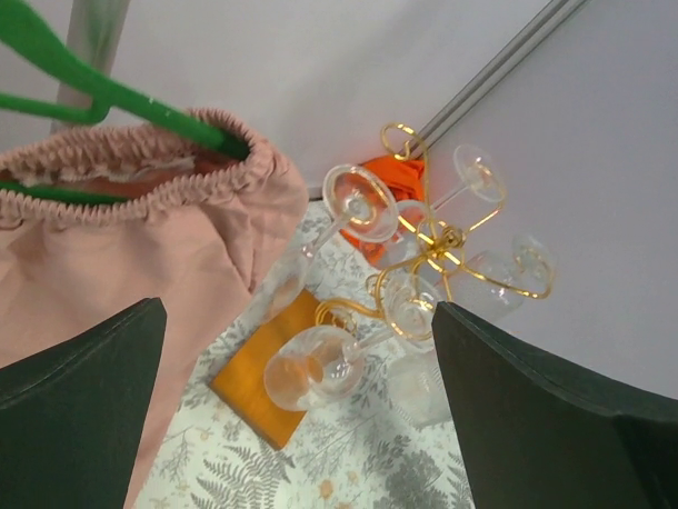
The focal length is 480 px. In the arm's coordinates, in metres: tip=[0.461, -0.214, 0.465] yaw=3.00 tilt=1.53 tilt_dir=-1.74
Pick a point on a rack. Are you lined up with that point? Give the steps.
Rack: pixel (434, 253)
Spot straight below the gripper: (68, 507)
Error right in the image ≈ 0.210 m
Error up in the image ≈ 0.180 m
Image right, in the arm's axes = (cos(yaw), sin(yaw)) = (cos(3.00), sin(3.00)) = (-0.990, 0.141)
Image up, in the arm's axes = (-sin(yaw), cos(yaw)) = (-0.141, -0.990)
Move = error right × image right + error up × image up = 0.210 × (-0.990, 0.141) + 0.180 × (-0.141, -0.990) = (-0.233, -0.149) m
New position = tip + move = (0.461, -0.214) + (-0.233, -0.149) = (0.228, -0.363) m
Length of the move = √((-0.233)² + (-0.149)²) = 0.277 m
Lined up (within 0.02 m)? 0.277 ≥ 0.02, so no
